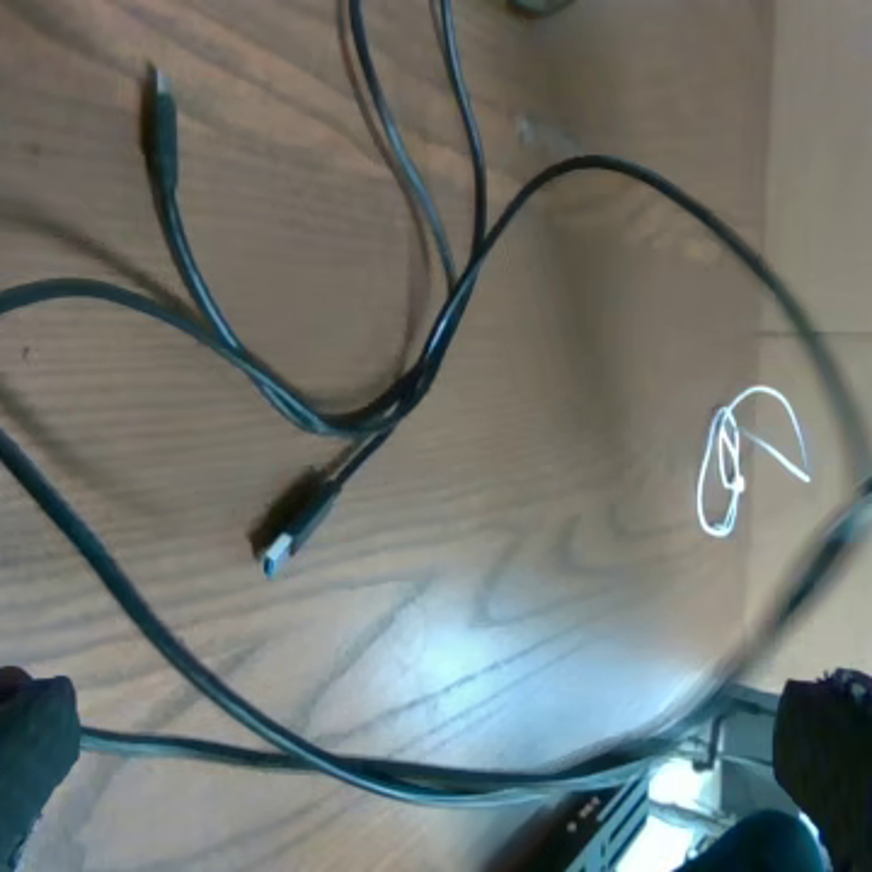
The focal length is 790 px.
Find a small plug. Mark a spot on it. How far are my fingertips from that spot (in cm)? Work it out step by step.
Where the fingertips would meet: at (423, 715), depth ≈ 9.5 cm
Small plug: at (294, 517), depth ≈ 30.0 cm
Ahead = object depth - fingertip depth = 30.0 - 9.5 = 20.5 cm
Right of the fingertips ≈ -5.1 cm
Down from the fingertips ≈ -0.3 cm
Distance = √(ahead² + right² + down²) = √(20.5² + (-5.1)² + (-0.3)²) = 21.1 cm
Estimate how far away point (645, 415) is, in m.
0.597
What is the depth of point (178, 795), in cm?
26.7
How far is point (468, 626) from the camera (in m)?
0.413
